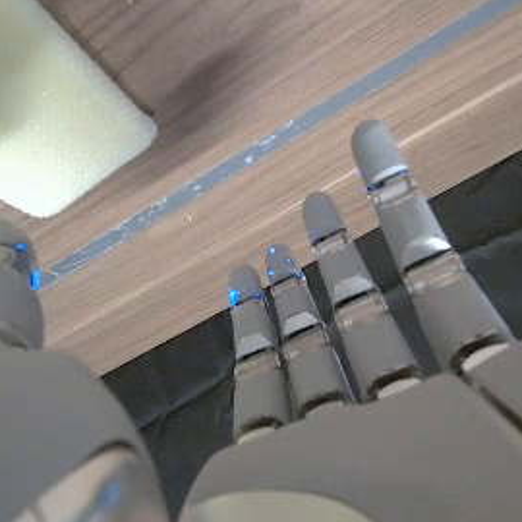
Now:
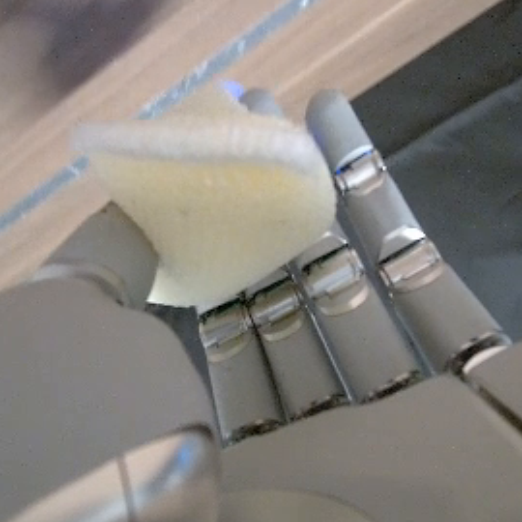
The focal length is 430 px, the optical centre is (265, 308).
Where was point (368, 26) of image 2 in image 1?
[328, 184]
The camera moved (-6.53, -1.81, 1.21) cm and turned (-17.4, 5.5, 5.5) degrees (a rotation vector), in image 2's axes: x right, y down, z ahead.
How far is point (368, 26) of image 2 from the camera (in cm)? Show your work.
Match in image 1: (328, 184)
Lens distortion: small, but non-square pixels can throw off triangulation
Depth ≈ 29.7 cm
